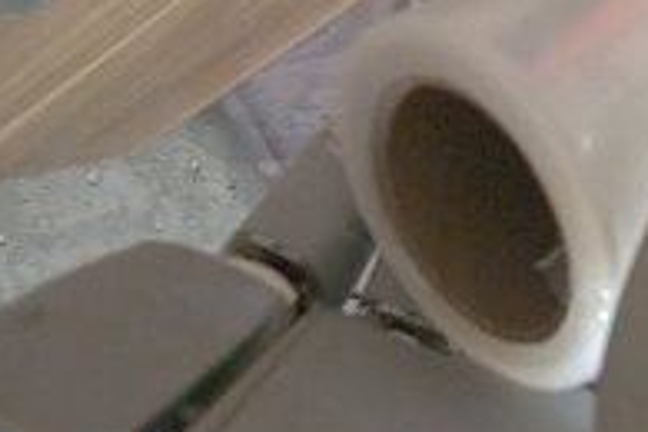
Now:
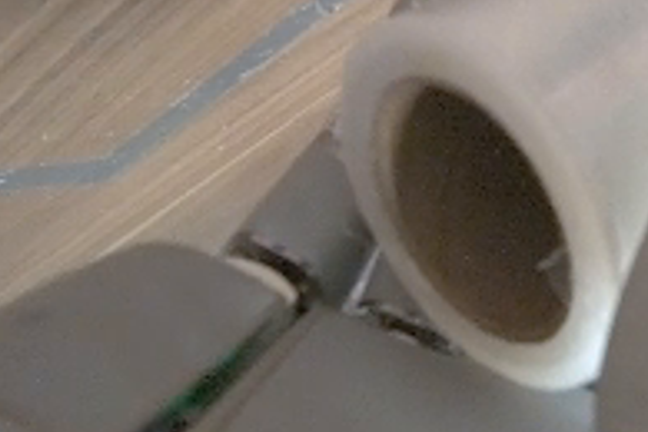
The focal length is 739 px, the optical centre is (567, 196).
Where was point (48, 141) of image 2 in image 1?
out of view
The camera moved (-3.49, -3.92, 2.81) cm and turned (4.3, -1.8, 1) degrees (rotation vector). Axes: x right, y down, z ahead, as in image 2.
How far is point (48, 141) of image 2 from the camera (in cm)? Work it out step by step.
Match in image 1: out of view, so can't triangulate
Estimated depth ≈ 24.6 cm
